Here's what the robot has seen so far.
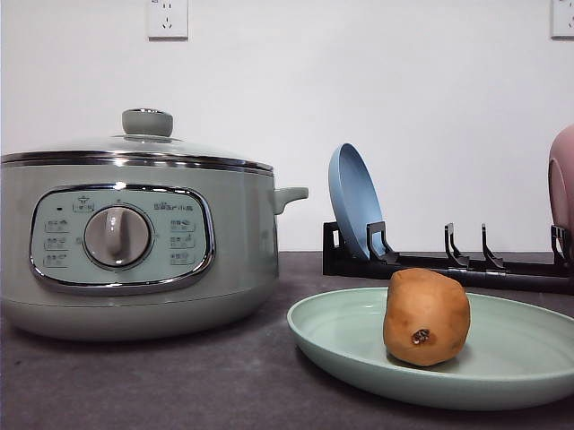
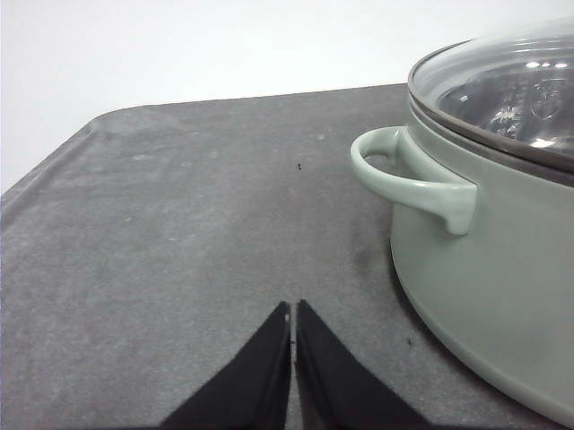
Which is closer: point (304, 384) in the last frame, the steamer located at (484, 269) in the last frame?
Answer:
Point (304, 384) in the last frame is closer.
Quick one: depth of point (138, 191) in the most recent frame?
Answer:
I'd estimate 18.2 inches.
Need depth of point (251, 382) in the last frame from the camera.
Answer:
That's 3.2 inches.
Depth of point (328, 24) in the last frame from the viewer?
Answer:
Depth: 26.1 inches.
